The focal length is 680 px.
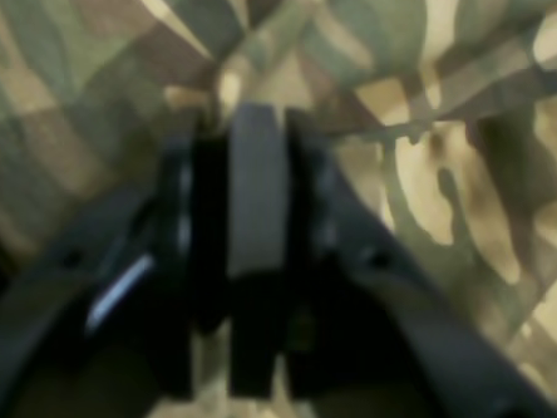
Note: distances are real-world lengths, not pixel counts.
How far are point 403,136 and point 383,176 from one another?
1.3 cm

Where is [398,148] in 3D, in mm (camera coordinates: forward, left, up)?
(178, -30, 16)

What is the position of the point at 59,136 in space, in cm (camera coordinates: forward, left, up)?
(15.1, 5.0, 1.6)

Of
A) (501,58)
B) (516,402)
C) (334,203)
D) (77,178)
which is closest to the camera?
(516,402)

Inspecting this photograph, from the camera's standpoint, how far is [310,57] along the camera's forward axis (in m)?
0.162

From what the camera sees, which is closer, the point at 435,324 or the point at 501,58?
the point at 435,324

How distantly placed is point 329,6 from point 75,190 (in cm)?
7.5

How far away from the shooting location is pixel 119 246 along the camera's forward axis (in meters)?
0.091

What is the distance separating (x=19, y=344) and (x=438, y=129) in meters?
0.140

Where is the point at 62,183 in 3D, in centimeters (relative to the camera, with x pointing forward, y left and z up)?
(15.0, 4.9, 0.6)

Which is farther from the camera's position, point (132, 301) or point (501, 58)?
point (501, 58)

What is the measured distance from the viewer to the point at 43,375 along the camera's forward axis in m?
0.072

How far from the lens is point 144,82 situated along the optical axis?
160mm

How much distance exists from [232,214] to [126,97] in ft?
0.239

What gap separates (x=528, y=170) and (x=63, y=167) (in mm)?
124

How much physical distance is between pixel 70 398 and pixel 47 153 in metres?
0.084

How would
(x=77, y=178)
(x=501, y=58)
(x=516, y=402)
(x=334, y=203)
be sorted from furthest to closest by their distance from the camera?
(x=501, y=58), (x=77, y=178), (x=334, y=203), (x=516, y=402)

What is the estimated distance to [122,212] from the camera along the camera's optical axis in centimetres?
9.8

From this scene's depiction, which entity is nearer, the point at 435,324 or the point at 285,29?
the point at 435,324

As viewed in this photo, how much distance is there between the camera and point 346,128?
167 millimetres

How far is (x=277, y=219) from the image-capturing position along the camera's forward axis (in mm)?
97

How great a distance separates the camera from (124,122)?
6.20 inches

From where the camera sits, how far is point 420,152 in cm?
18.4
